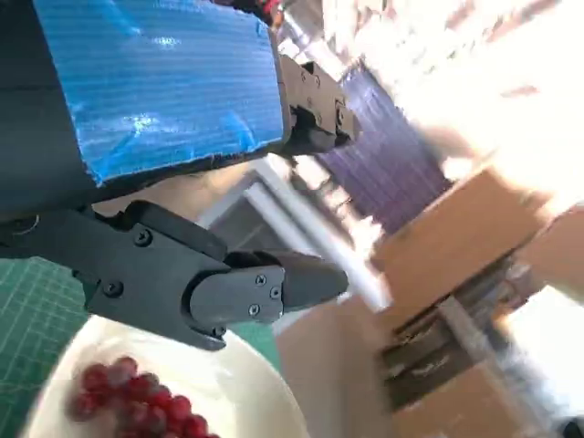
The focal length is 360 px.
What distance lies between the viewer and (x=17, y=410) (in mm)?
212

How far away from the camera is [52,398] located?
19.1 cm

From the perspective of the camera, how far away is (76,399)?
0.22m

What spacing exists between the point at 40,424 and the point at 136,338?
0.10 meters

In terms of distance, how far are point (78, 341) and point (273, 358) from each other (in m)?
0.33

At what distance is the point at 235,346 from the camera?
0.34m

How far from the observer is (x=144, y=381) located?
0.839 ft

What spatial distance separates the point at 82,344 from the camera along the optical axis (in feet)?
0.69

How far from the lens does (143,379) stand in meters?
0.26

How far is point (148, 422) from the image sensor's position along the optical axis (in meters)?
0.24

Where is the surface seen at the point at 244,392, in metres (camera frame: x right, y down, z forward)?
(-0.046, 0.169, 0.350)

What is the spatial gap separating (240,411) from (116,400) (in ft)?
0.47

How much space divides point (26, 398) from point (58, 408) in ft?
0.10

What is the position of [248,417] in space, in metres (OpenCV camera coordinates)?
(-0.041, 0.190, 0.345)
